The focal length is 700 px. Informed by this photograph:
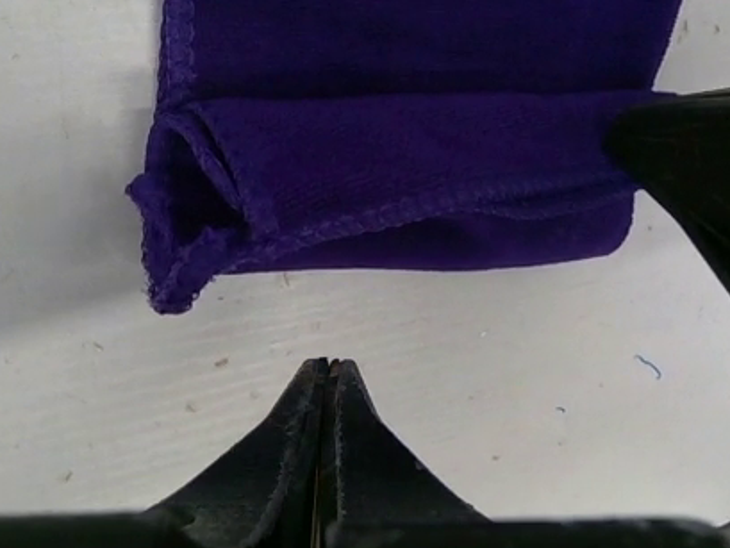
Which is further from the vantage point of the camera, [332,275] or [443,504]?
[332,275]

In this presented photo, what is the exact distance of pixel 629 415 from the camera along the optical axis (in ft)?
0.96

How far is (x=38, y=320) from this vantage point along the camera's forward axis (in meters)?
0.16

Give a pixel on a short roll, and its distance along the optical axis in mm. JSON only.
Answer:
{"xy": [395, 184], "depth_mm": 152}

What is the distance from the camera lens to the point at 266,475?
8.7 centimetres

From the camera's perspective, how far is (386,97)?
0.17 meters

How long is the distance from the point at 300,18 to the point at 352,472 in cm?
10.7

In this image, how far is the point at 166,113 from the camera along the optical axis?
0.494ft

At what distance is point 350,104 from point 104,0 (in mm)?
57

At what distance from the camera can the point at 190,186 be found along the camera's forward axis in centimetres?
15.3

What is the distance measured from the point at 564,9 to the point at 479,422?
0.14 metres

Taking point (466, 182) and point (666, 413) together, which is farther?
point (666, 413)

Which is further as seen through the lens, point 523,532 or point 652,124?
point 652,124

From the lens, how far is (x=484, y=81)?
0.597ft

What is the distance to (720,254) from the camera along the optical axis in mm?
158

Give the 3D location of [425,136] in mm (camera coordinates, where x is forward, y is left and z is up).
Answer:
(164, -14, 33)

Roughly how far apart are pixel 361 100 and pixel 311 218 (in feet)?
0.13

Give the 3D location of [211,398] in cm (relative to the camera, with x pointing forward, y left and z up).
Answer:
(19.6, 4.3, -3.5)
